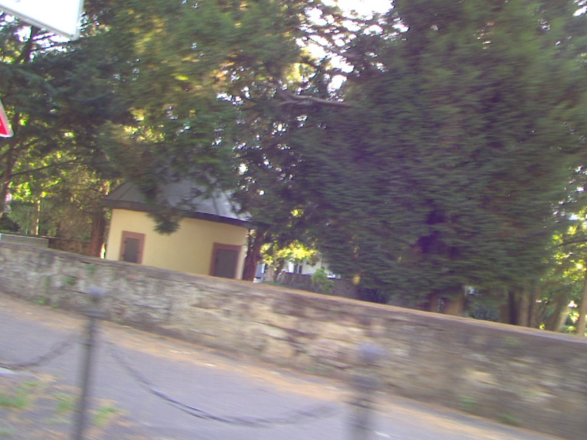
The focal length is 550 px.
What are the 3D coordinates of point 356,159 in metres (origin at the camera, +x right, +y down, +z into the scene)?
(1.09, -0.99, 9.50)

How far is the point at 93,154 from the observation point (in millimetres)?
15426

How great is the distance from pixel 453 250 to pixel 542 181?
1.85m

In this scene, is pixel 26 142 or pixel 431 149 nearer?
pixel 431 149

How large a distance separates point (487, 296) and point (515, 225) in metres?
1.21

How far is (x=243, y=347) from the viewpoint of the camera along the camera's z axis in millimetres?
6844

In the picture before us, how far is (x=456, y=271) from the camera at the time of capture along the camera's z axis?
8624 mm

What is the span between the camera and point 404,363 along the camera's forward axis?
18.2 ft

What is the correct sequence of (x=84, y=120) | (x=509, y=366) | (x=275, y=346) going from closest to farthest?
(x=509, y=366) → (x=275, y=346) → (x=84, y=120)

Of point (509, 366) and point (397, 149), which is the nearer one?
point (509, 366)

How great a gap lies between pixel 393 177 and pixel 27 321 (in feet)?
18.4

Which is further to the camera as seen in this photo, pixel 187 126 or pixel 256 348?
pixel 187 126

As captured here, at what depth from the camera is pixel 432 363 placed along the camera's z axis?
17.8 ft

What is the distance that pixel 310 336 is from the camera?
6282mm

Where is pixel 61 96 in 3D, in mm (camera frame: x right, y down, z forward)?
(-4886, -2493, 12177)

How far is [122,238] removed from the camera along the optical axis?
1509cm

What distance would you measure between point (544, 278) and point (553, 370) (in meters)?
4.51

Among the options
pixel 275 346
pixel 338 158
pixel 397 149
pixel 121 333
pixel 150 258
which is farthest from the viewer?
pixel 150 258

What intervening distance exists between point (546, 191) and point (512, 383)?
420 centimetres

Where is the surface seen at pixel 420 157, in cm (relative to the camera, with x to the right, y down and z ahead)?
(188, -88, 812)

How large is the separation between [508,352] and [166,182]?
24.2ft

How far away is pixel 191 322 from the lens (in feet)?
24.2

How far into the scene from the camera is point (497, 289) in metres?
9.77
